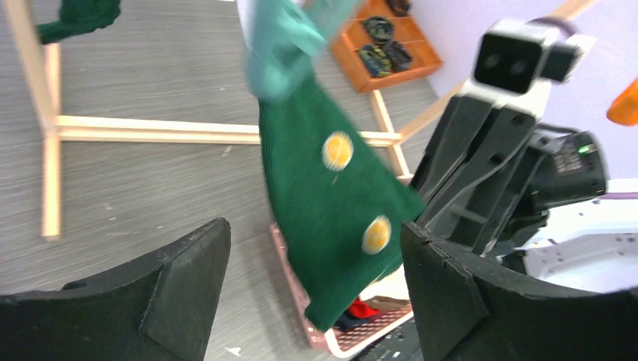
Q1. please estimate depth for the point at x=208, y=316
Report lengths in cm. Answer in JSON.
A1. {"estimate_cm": 12}

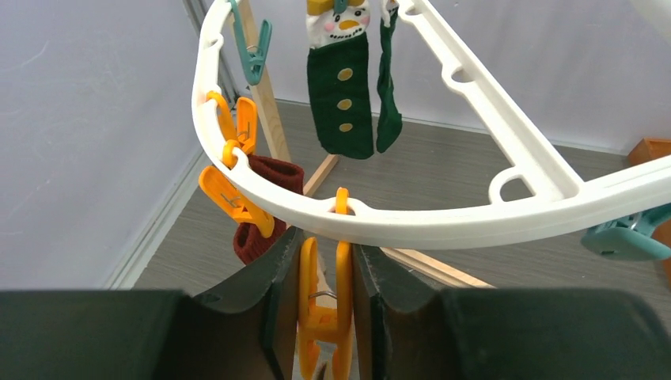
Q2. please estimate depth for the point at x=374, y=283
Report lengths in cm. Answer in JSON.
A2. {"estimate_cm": 8}

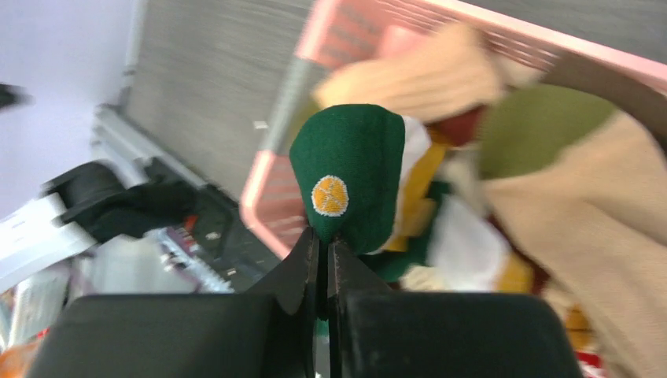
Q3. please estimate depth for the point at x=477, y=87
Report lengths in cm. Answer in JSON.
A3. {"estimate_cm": 18}

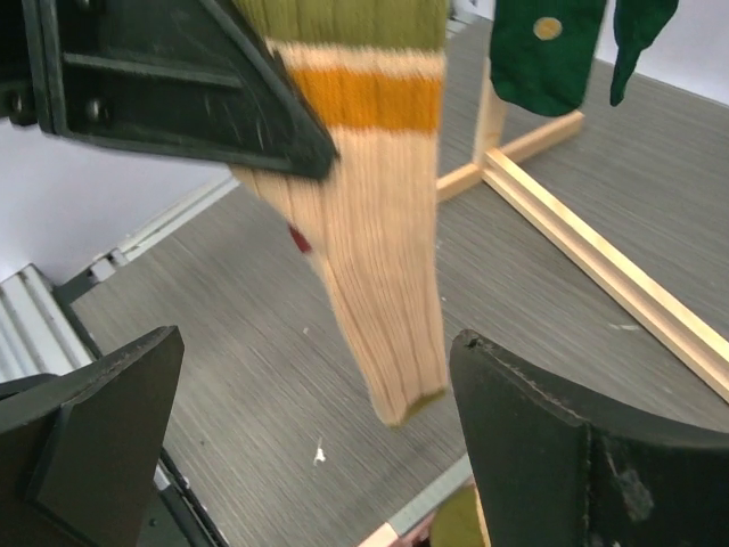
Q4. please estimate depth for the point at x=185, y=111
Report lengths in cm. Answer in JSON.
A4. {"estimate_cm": 14}

